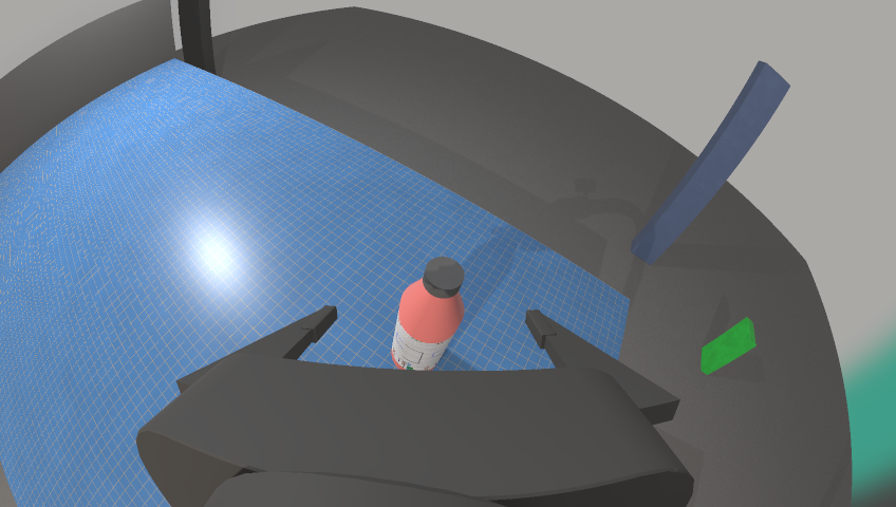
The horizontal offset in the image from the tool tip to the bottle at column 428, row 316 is 0.7 cm left.
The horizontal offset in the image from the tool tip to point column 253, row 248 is 27.1 cm left.
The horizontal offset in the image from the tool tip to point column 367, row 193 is 12.8 cm left.
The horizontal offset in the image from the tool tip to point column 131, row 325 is 41.8 cm left.
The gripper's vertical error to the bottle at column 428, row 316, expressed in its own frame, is 3.3 cm down.
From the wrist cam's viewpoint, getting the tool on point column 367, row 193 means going up.
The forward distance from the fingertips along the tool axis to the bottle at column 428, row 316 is 8.2 cm.
